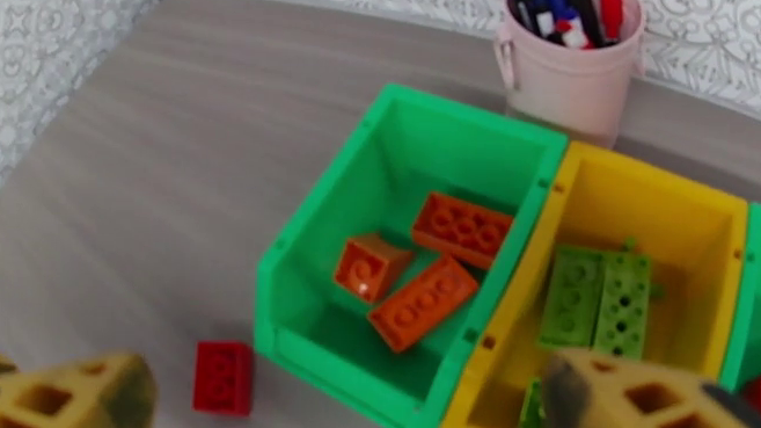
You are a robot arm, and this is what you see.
Question: For the red lego @ (222, 389) to come late in a sideways sweep across the picture, which side should the sweep start on, right or left?
Answer: right

Question: Pulling a blind down over this picture from the top, which disappears first: the red lego @ (222, 389) or the orange lego @ (403, 320)?
Answer: the orange lego

Question: If someone said the red lego @ (222, 389) is to the right of the orange lego @ (403, 320) in this photo, would they be right?
Answer: no

Question: Would the orange lego @ (403, 320) have a smaller row number than the red lego @ (222, 389) in an image array where row 0 is the top?
Answer: yes

